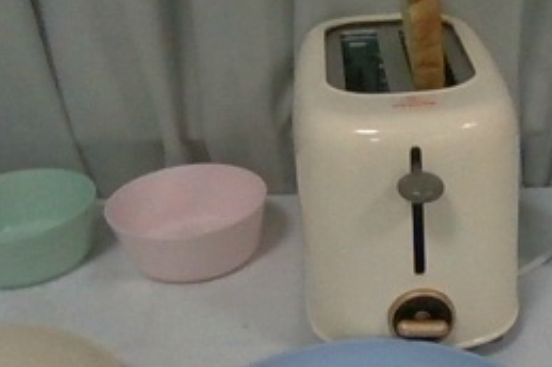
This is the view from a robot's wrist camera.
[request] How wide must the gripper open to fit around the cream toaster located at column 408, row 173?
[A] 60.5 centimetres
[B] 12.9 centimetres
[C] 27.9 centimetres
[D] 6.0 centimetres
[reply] B
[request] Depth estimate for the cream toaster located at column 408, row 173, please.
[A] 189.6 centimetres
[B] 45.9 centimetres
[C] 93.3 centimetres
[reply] B
